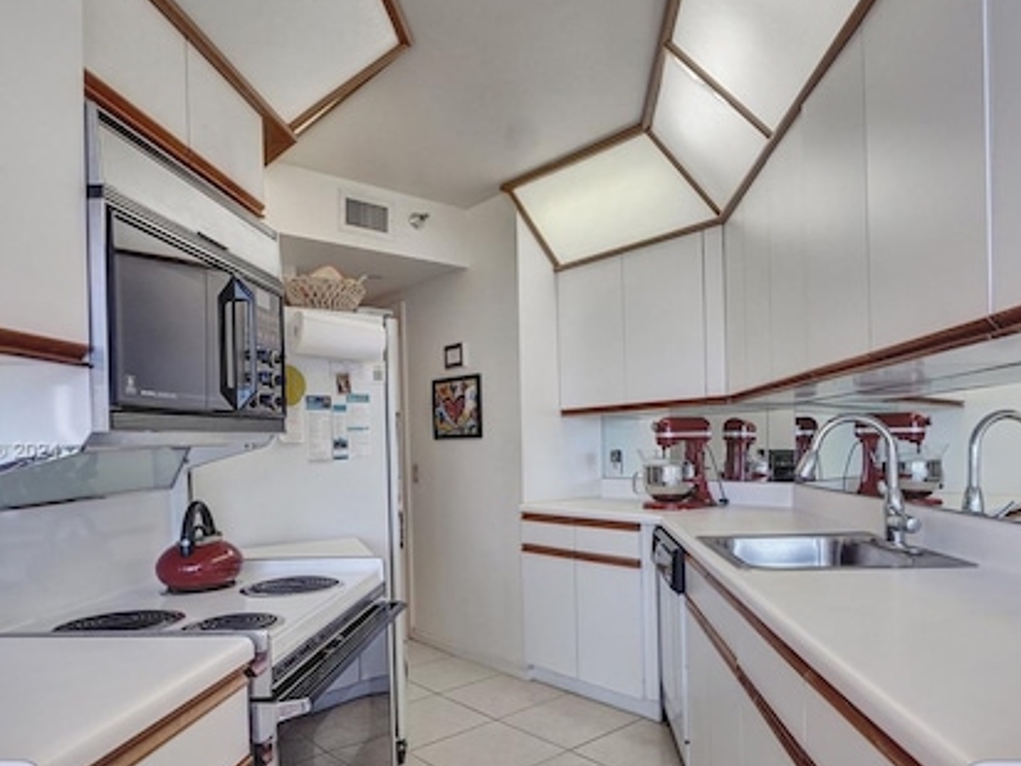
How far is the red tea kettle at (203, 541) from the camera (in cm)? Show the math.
Edges: (197, 499), (197, 593)
True span ≈ 24.3 cm
Apparent span = 593 - 499 = 94 px
Focal length ≈ 670 px
Distance from the camera = focal length × true span / apparent span = 670 × 24.3 / 94 = 173.2 cm
